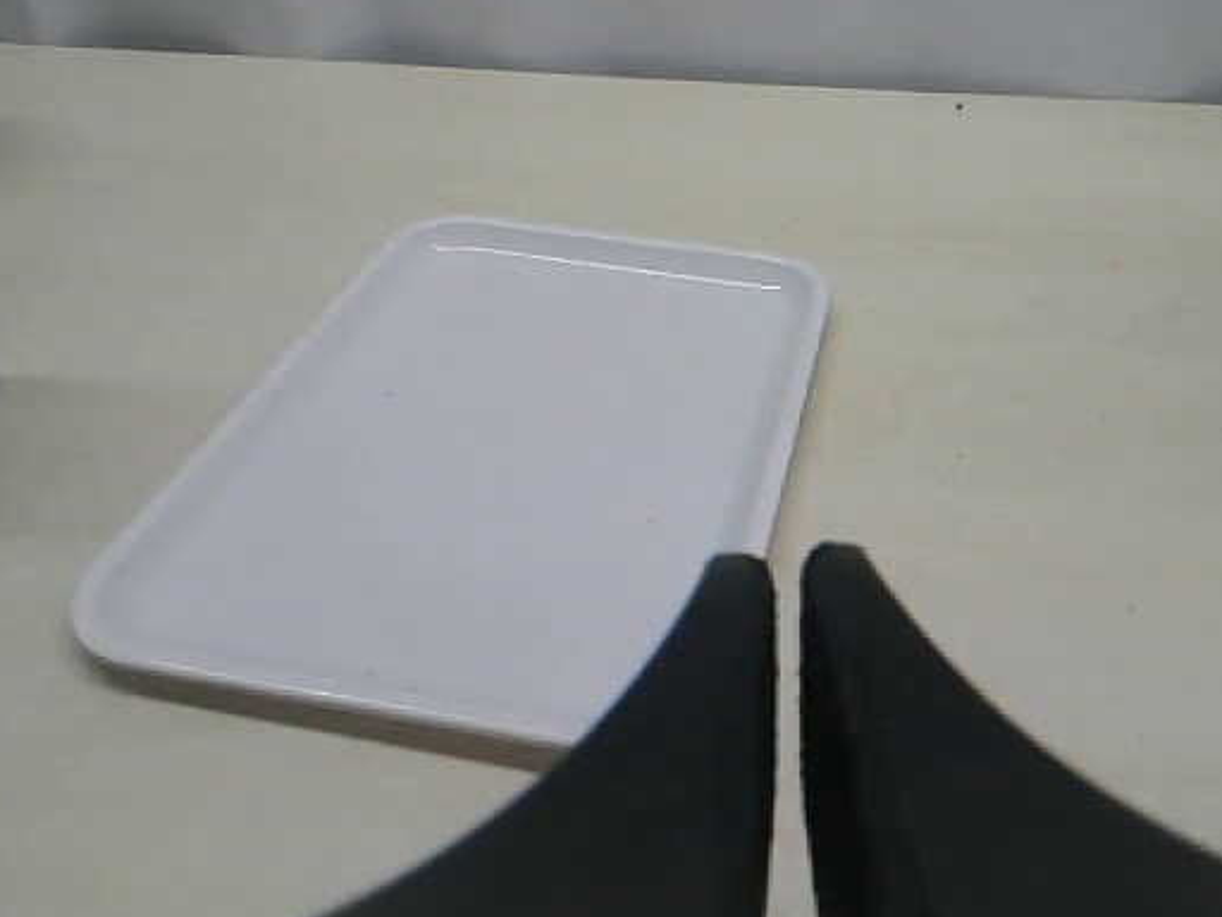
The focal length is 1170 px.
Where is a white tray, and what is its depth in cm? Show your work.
Pixel: (464, 505)
Opposite edges: (224, 421), (771, 522)
Span in pixels = √((771 − 224)² + (522 − 421)²) = 556 px
Physical span ≈ 19.6 cm
Depth = focal length × physical span ÷ span in pixels = 1170 × 19.6 ÷ 556 = 41.2 cm
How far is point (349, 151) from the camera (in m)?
0.610
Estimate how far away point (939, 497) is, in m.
0.402
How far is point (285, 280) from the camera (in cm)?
50.6
